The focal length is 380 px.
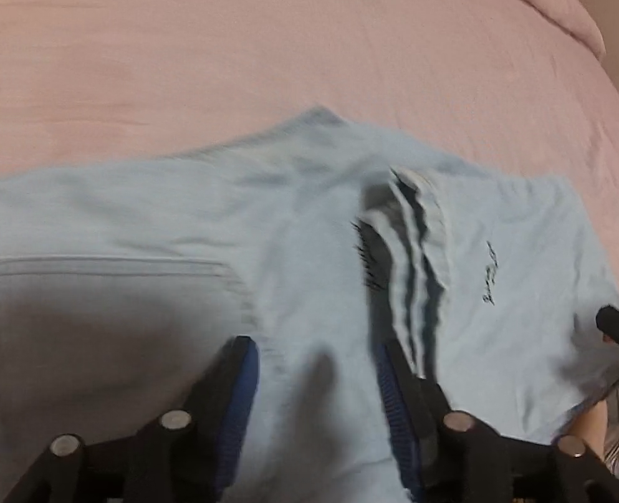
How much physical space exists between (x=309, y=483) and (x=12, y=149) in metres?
0.192

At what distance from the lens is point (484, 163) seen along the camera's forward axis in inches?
10.23

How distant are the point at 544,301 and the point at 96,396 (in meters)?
0.265

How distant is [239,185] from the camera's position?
0.157 meters

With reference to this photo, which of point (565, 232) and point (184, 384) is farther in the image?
point (565, 232)

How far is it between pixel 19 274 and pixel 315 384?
12.1 cm

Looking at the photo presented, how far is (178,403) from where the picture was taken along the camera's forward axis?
0.120 m

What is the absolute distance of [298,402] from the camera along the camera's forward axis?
141 mm

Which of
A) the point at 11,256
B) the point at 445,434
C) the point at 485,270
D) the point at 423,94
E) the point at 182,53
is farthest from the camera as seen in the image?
the point at 423,94

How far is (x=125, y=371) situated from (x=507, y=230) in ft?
0.776

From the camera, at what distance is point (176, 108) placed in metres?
0.172

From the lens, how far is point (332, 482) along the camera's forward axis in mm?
134

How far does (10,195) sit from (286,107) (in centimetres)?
14.5

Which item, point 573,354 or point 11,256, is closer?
point 11,256

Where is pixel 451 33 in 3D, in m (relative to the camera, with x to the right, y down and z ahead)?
(0.144, -0.225, 0.330)

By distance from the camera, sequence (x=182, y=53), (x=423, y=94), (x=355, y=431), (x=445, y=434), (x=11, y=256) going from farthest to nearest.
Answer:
(x=423, y=94) → (x=182, y=53) → (x=355, y=431) → (x=11, y=256) → (x=445, y=434)

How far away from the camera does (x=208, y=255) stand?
14.4 cm

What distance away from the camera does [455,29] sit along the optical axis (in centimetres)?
33.9

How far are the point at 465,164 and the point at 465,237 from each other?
4.7 centimetres

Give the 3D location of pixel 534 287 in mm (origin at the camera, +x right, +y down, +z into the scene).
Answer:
(154, 24, 230)

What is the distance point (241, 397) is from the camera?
0.311ft

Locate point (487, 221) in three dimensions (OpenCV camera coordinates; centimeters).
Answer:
(11.4, -1.9, 22.7)

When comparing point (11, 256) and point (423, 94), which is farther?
point (423, 94)
